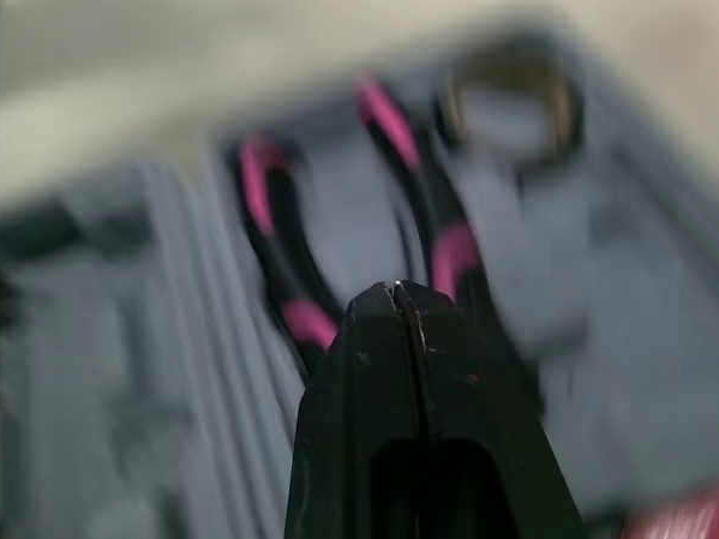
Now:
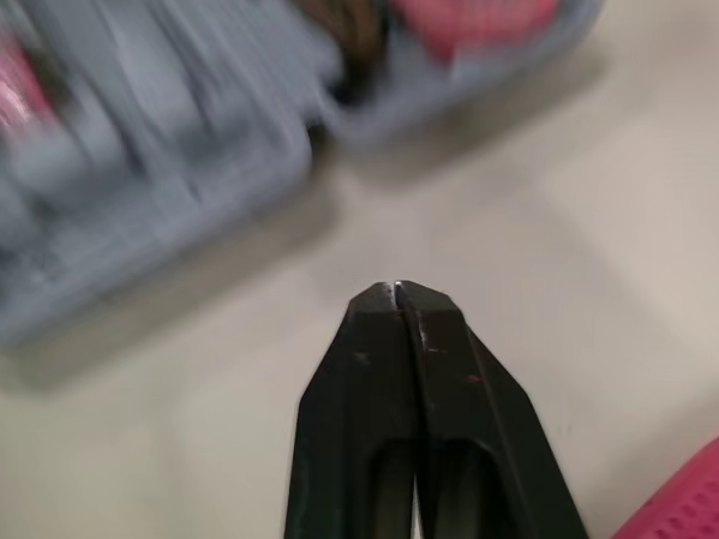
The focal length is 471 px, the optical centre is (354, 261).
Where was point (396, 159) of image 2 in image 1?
out of view
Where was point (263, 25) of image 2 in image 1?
[598, 430]
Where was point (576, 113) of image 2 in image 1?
out of view
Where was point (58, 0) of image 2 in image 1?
[254, 292]
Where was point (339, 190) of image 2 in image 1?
out of view
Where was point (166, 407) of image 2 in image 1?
out of view
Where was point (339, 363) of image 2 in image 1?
on the gripper
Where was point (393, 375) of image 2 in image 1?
on the gripper
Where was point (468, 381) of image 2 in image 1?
on the gripper
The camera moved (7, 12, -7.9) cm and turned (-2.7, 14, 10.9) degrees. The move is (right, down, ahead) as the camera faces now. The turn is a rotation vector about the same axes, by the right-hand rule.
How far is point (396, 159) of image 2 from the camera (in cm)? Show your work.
In image 1: out of view, so can't triangulate
Depth ≈ 17.5 cm
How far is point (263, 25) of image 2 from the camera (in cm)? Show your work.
In image 1: (598, 430)
Lens distortion: small
Without the rotation = (598, 430) rotated by (2.7, -14, -10.9) degrees = (486, 358)
Disparity in y = 358 - 25 = 333 px
Pixels from centre = 358 - 261 = 97 px
Depth = (focal length · move down - pixels from centre · move ahead) / disparity = (471 · 12 - 97 · (-7.9)) / 333 = (5652 - (-766.3)) / 333 = 6418.3 / 333 = 19.3 cm
